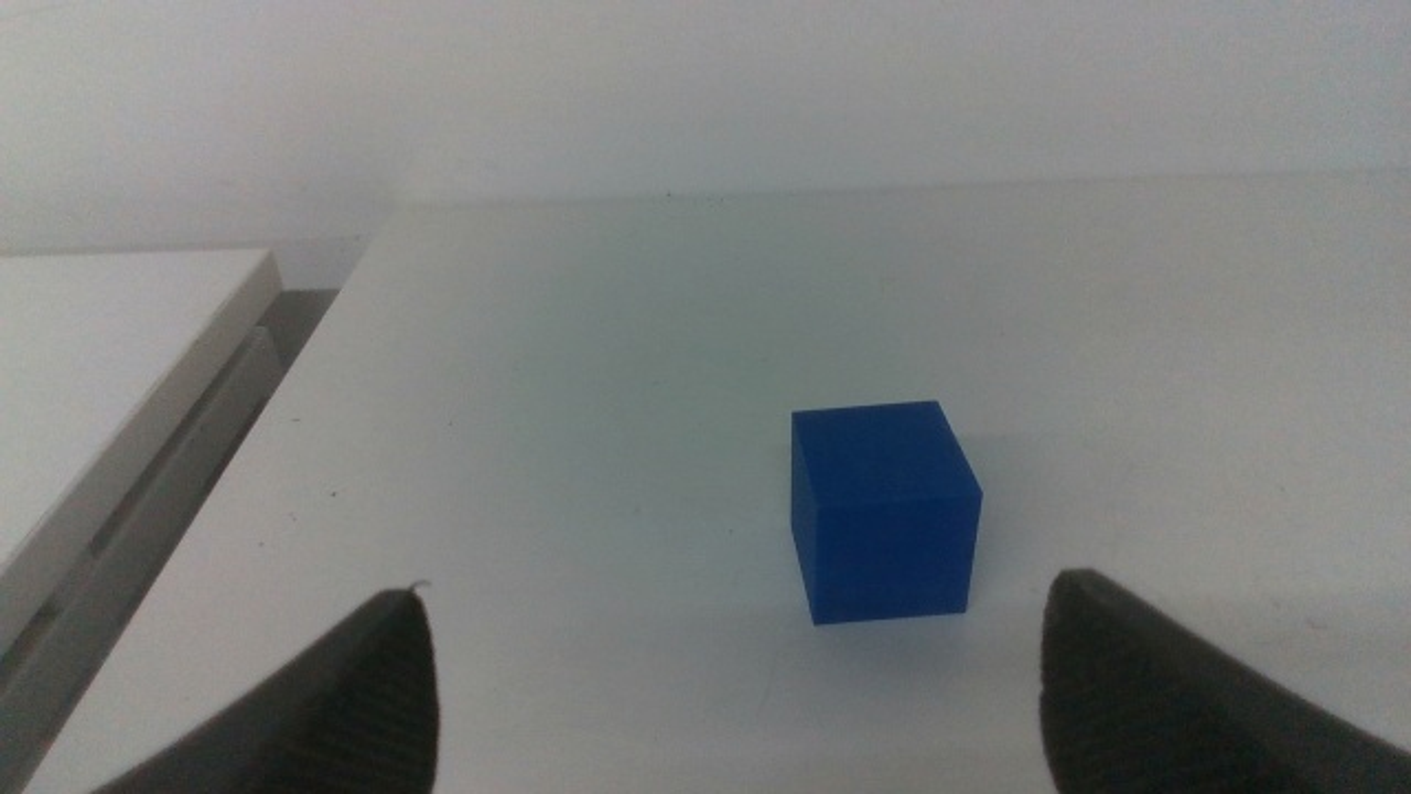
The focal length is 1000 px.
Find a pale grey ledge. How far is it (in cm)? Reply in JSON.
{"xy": [120, 398], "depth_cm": 44.4}
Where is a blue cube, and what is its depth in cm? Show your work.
Pixel: (882, 508)
Opposite edges: (878, 404), (894, 618)
Span in the image = √((894 - 878)² + (618 - 404)²) = 215 px
Actual span ≈ 6.8 cm
Depth = focal length × actual span / span in the image = 1000 × 6.8 / 215 = 31.6 cm
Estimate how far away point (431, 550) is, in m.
0.360
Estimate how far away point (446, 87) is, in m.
0.580
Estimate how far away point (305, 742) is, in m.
0.087
